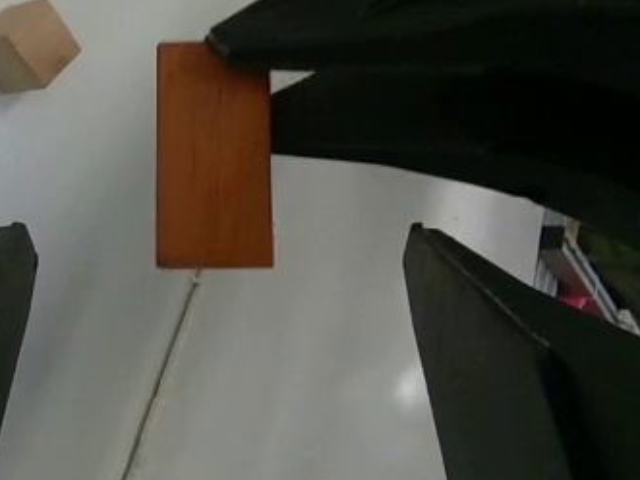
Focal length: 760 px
The lateral shift required before the jaws line up with the plain cube located at 24,45 is 8.8 cm to the left.
The estimated depth of the plain cube located at 24,45 from the camera is 32.3 cm.
